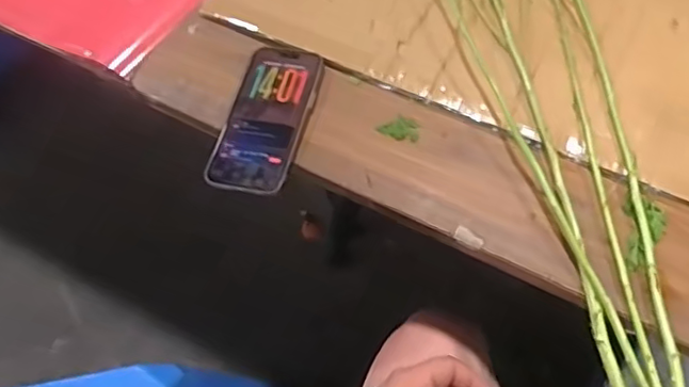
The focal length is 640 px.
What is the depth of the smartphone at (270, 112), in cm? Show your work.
Edge pixels: (292, 51), (238, 191)
True size across the view: about 14.9 cm
Size in pixels = sqrt((292 - 238)^2 + (191 - 51)^2) = 150 px
Depth = focal length * true size / size in pixels = 640 * 14.9 / 150 = 63.6 cm
